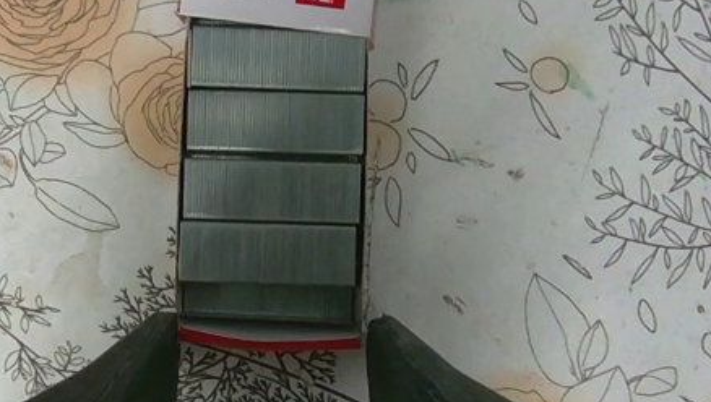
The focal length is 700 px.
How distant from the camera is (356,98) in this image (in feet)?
0.472

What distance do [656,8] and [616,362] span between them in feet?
0.257

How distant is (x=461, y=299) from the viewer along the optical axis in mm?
156

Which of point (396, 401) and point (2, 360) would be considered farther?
point (2, 360)

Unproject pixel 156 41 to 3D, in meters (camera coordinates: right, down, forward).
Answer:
(-0.044, -0.035, 0.152)

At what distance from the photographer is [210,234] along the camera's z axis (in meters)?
0.139

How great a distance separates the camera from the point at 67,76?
150 mm

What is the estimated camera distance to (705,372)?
0.527 feet

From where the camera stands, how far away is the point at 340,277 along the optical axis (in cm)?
14.1

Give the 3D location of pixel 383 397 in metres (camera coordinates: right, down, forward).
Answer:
(0.005, 0.036, 0.128)

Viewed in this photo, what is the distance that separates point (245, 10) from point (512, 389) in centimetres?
9.8

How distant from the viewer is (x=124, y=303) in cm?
14.8

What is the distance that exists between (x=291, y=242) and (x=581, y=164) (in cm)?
6.7

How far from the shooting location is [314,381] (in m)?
0.151

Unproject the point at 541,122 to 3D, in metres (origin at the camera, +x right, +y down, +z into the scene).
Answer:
(0.040, -0.017, 0.160)

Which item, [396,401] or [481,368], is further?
[481,368]

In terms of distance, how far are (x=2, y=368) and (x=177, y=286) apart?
0.045 metres

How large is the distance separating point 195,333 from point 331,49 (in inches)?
2.52

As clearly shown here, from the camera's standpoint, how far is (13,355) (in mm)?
144

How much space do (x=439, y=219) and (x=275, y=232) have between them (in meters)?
0.038
